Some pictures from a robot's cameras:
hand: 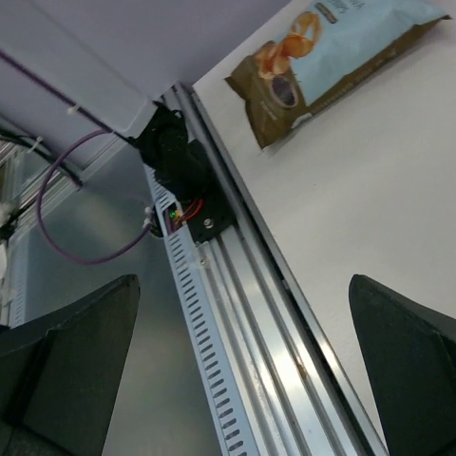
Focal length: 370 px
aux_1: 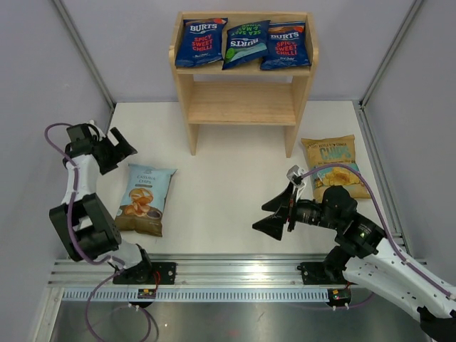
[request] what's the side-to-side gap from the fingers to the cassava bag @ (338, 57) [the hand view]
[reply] Taken left-right from the claw, the cassava bag @ (338, 57) is located 115 mm to the right.
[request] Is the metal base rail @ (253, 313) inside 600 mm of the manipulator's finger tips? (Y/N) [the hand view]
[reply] Y
